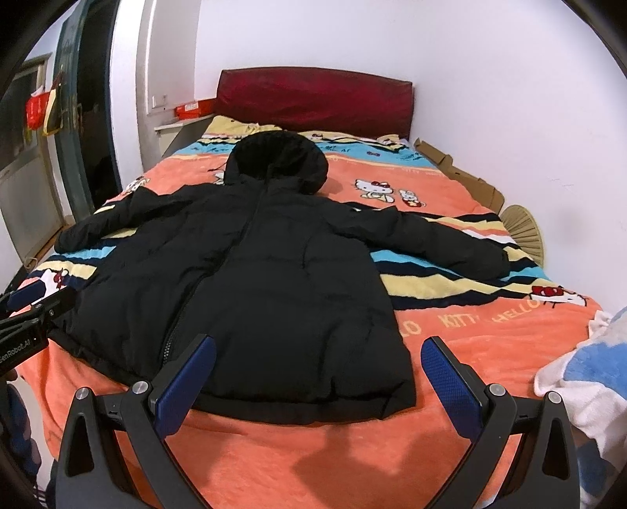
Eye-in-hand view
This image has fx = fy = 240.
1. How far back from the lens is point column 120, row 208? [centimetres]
43.5 centimetres
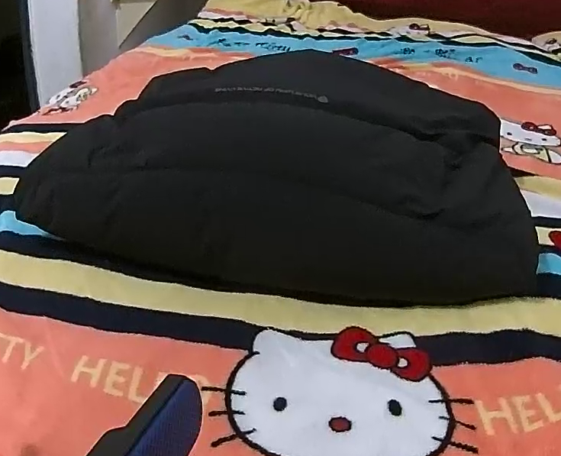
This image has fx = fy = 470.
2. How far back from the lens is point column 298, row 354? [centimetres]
33.5 centimetres
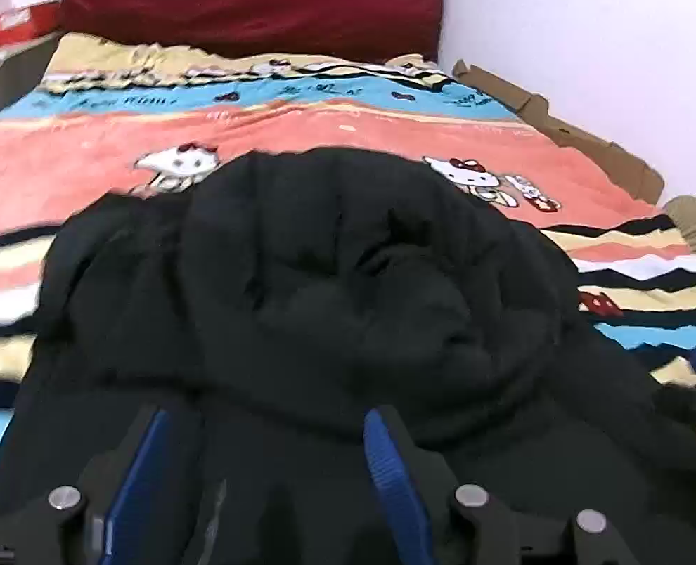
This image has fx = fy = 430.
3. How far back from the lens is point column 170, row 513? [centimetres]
17.7 centimetres
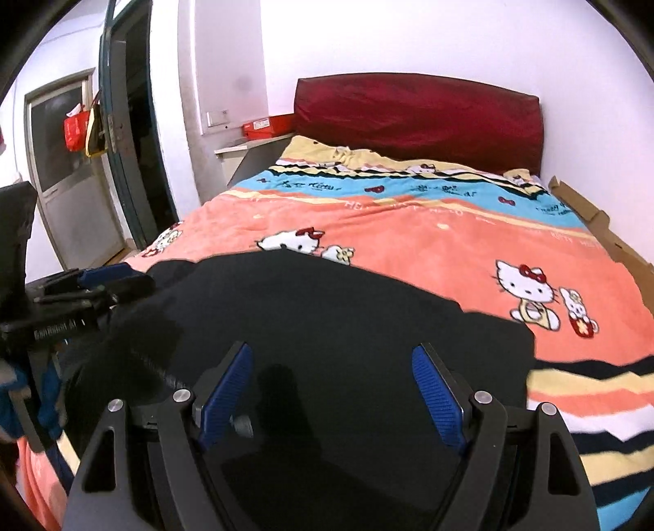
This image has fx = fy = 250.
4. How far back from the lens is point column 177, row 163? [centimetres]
105.8 centimetres
